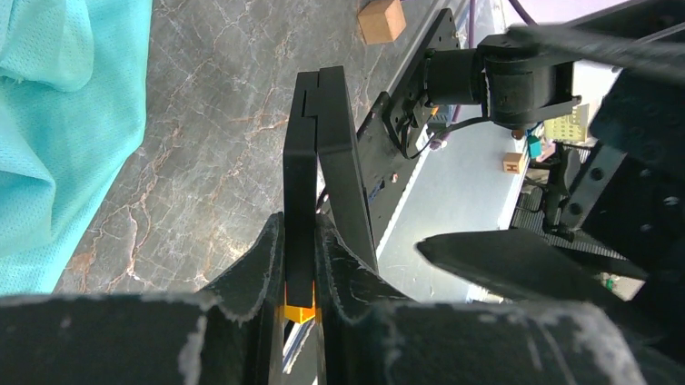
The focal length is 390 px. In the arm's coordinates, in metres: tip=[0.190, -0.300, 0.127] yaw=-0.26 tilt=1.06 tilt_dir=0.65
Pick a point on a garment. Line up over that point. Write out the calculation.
Garment: at (34, 17)
Spot straight below the gripper: (300, 219)
Offset right in the image ~ -0.065 m
Offset up in the image ~ 0.074 m
Image right, in the arm's axes = (cos(yaw), sin(yaw)) = (cos(-0.26), sin(-0.26)) = (0.966, -0.257)
Image up, in the arm's axes = (-sin(yaw), cos(yaw)) = (0.257, 0.966)
Move = offset right * image right + offset up * image up = -0.065 * (0.966, -0.257) + 0.074 * (0.257, 0.966) = (-0.044, 0.088) m
Goal = tip + move = (0.190, -0.300) + (-0.044, 0.088) = (0.146, -0.212) m
Length of the move = sqrt((-0.044)**2 + 0.088**2) = 0.098 m
Lined up before moving (within 0.02 m)? 0.098 >= 0.02, so no
